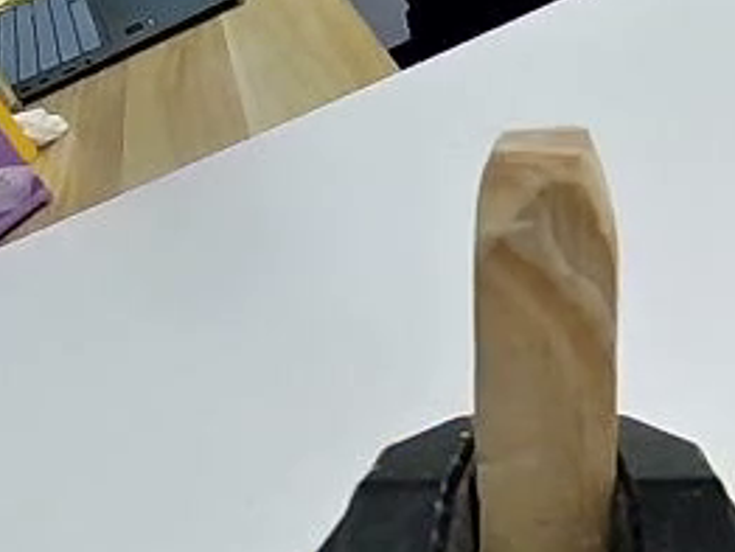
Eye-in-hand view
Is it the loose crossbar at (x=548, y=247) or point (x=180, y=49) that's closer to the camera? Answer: loose crossbar at (x=548, y=247)
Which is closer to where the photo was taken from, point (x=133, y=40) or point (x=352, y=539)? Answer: point (x=352, y=539)
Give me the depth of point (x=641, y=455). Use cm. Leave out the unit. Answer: 7.7
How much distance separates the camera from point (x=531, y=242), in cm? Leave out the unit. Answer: 7.4
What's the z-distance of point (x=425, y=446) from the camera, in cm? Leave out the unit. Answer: 8.2
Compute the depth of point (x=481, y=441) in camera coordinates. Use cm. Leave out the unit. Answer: 7.5
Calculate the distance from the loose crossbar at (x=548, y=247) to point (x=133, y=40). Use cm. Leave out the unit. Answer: 67.5
